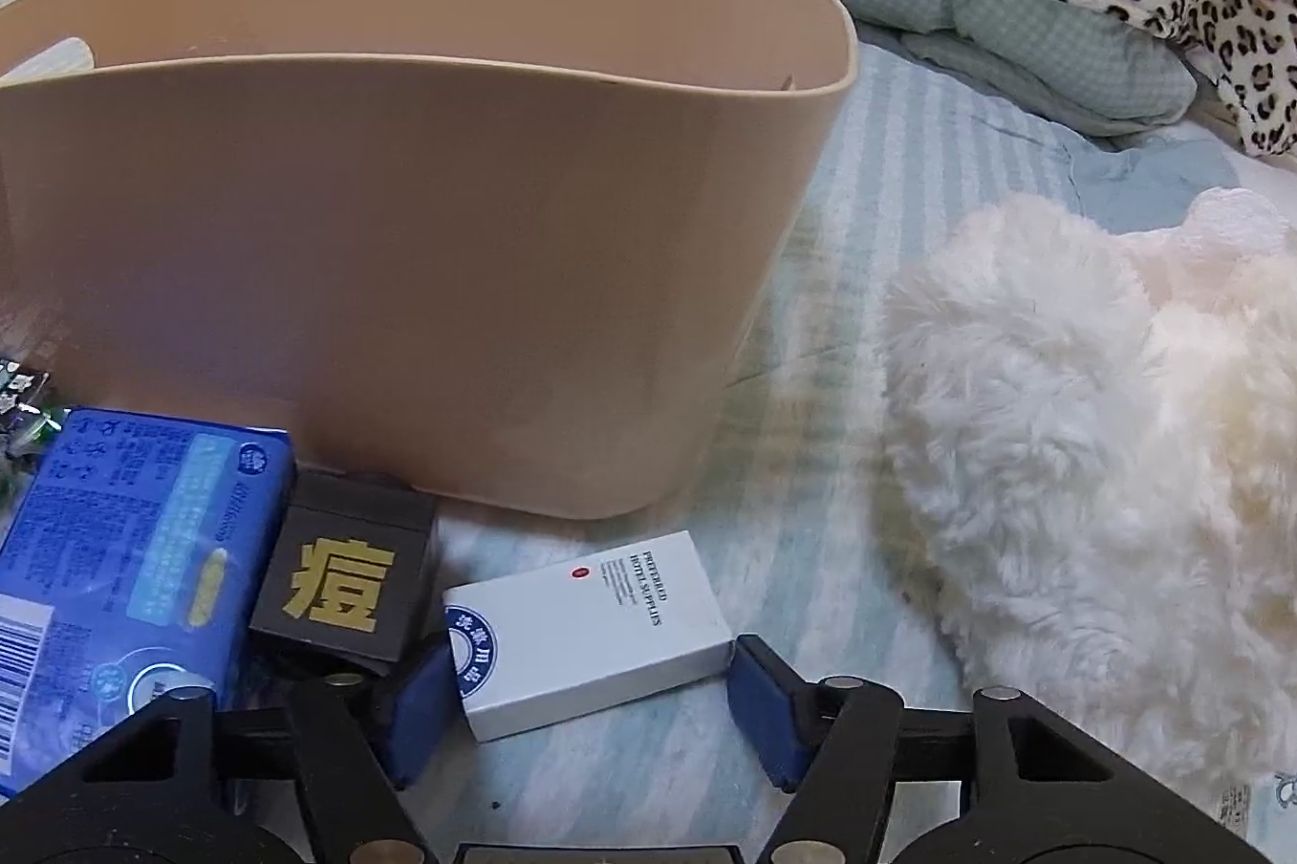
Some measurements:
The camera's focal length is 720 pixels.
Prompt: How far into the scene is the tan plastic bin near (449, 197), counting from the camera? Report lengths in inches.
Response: It's about 4.0 inches away.

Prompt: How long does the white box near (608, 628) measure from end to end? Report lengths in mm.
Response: I make the white box near (608, 628) about 55 millimeters.

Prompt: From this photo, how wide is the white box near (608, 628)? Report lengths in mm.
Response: About 32 millimeters, judging by the image.

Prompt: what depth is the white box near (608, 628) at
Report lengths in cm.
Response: 14.2 centimeters from the camera.

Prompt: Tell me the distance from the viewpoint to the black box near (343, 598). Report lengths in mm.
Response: Maybe 136 millimeters.

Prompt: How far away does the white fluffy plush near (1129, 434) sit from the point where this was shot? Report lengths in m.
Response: About 0.116 meters.

